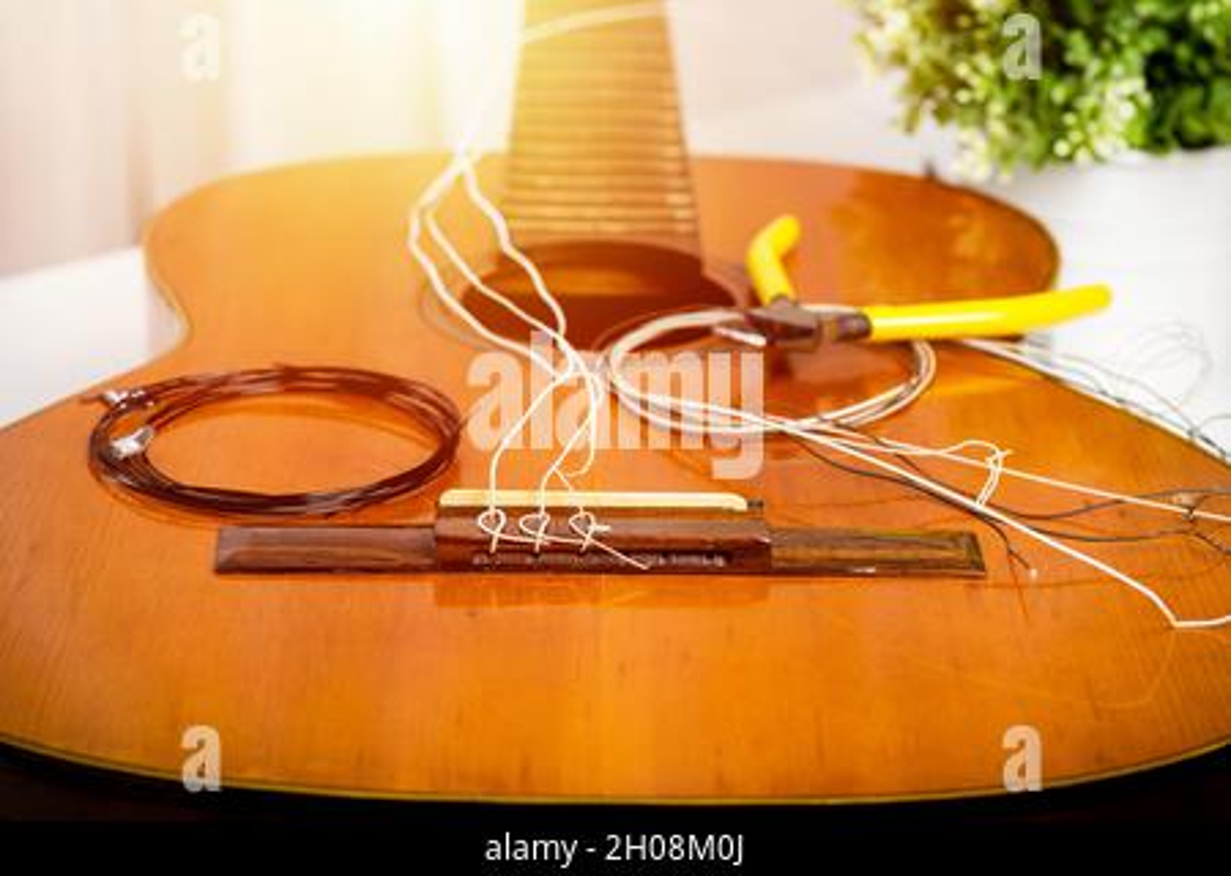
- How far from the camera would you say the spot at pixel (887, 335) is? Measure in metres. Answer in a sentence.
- I'd estimate 0.661 metres.
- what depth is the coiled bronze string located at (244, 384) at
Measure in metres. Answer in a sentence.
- It's 0.634 metres away.
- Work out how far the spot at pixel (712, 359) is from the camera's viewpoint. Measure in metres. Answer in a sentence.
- It's 0.658 metres away.
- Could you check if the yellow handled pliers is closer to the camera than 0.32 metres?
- No.
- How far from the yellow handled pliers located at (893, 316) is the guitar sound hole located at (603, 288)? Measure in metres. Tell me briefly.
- 0.107 metres
